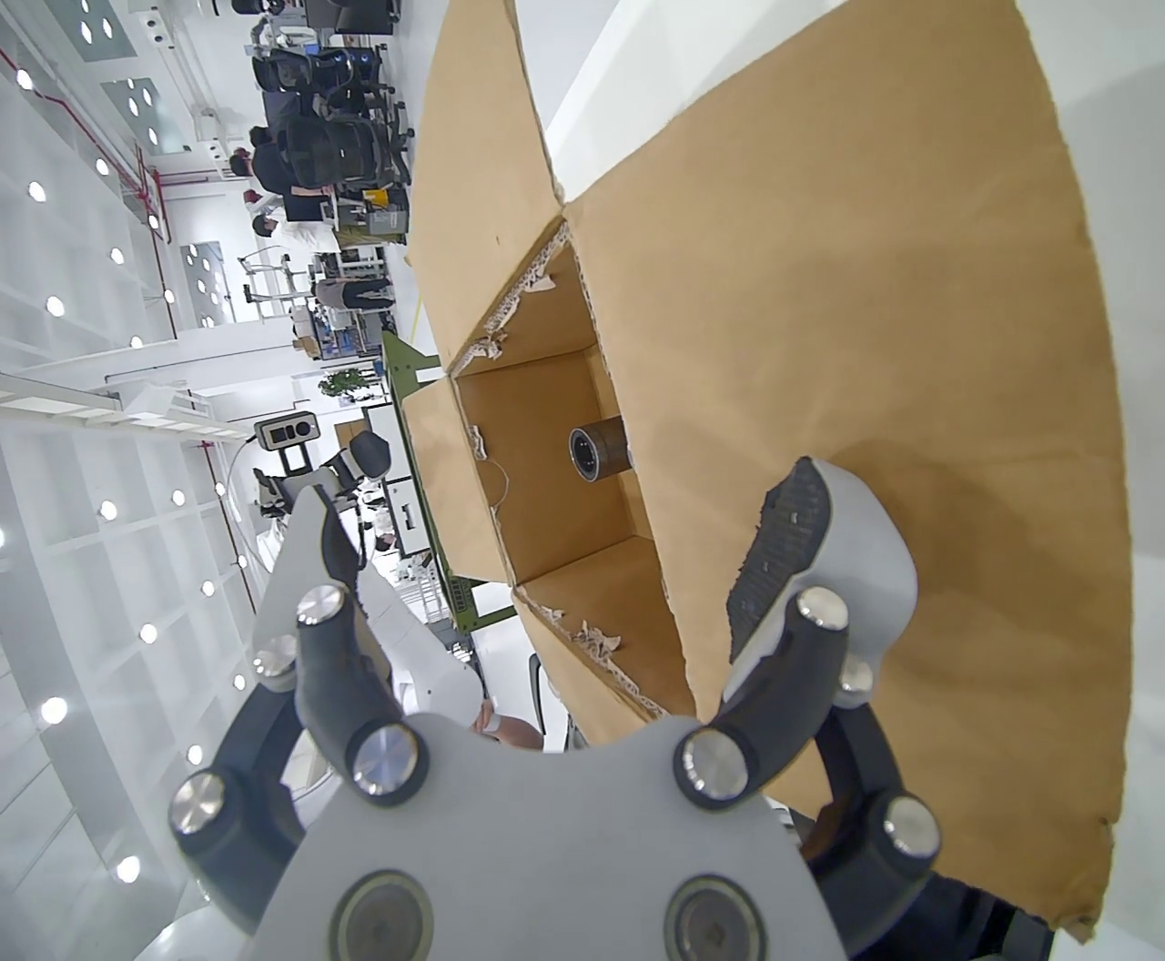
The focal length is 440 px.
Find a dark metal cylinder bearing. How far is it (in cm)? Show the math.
Location: (601, 451)
Opposite edges: (592, 423), (607, 476)
Size in pixels = sqrt((607 - 592)**2 + (476 - 423)**2) = 55 px
Actual size ~ 4.9 cm
Distance from the camera = focal length * actual size / size in pixels = 440 * 4.9 / 55 = 39.2 cm
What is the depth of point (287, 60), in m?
2.682
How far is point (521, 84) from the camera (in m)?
0.146
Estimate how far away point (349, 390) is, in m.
5.741
